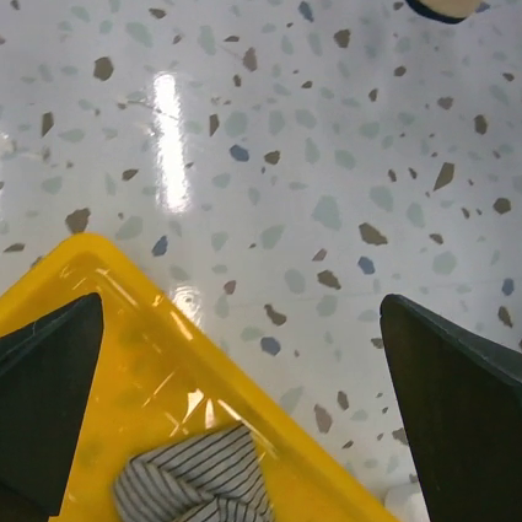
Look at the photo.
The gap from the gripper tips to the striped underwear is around nineteen centimetres.
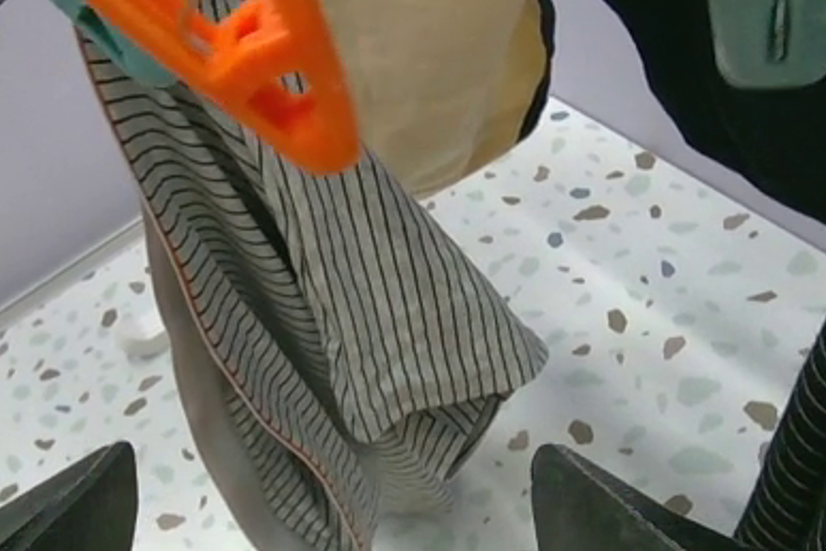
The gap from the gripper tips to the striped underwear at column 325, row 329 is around eighteen centimetres.
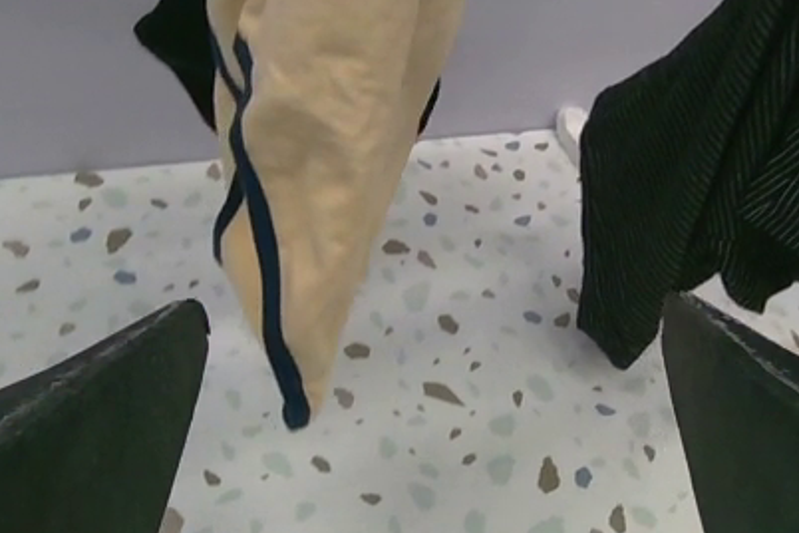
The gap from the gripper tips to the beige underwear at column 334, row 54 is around ten centimetres.
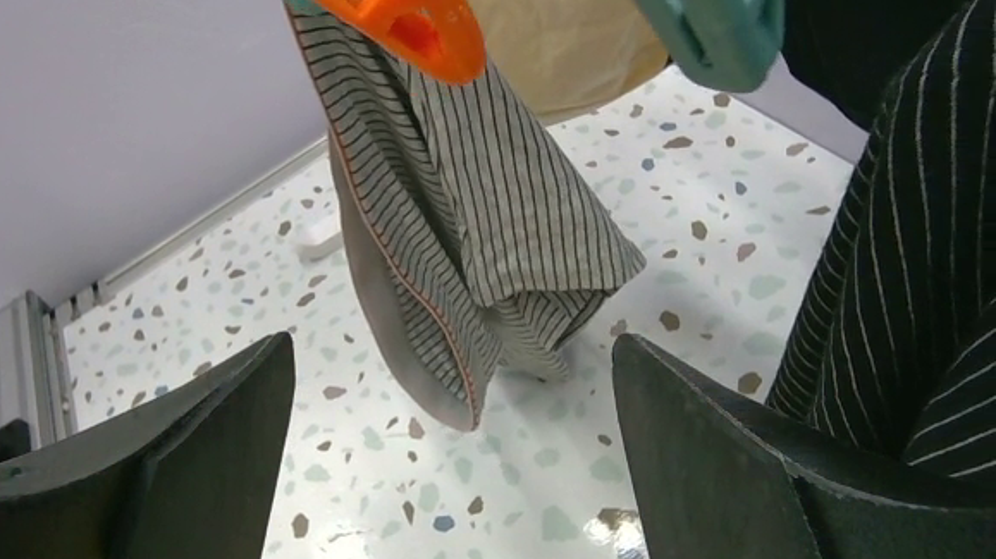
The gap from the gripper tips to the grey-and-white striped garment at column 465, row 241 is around nineteen centimetres.
